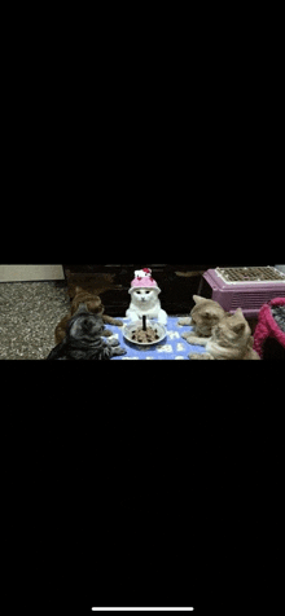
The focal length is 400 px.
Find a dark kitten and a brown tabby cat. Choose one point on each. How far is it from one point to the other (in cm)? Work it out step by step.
Dark kitten: pixel (86, 339), depth ≈ 175.2 cm
Brown tabby cat: pixel (227, 341), depth ≈ 182.2 cm
Difference in the image plane ≈ 63.2 cm
Depth difference = 182.2 − 175.2 = 7.0 cm
Straight-line distance = √(difference in the image plane² + depth difference²) = √(63.2² + 7.0²) = 63.6 cm
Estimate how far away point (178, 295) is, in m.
2.549
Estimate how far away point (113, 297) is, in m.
2.470
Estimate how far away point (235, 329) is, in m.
1.846
